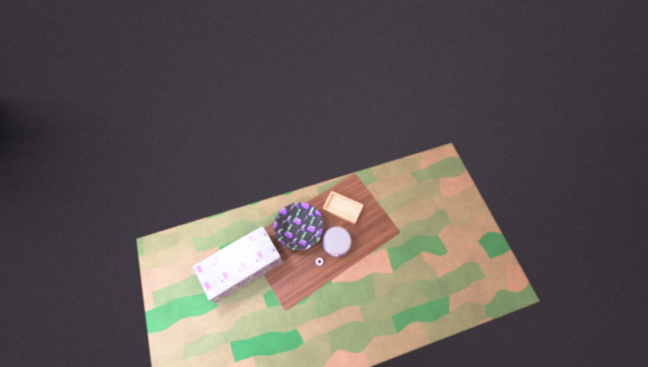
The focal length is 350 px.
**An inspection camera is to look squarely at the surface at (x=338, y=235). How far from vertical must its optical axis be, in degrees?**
Approximately 0 deg

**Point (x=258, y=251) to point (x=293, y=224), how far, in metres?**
Approximately 0.151 m

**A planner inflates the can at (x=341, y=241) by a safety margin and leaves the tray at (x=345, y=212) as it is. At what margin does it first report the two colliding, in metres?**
Approximately 0.034 m

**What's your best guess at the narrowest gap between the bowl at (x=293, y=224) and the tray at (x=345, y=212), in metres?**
Approximately 0.029 m

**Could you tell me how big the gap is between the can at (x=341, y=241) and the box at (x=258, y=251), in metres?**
Approximately 0.128 m

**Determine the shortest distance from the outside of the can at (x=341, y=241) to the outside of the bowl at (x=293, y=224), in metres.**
Approximately 0.008 m

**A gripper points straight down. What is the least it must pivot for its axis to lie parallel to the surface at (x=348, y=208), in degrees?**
Approximately 90 deg

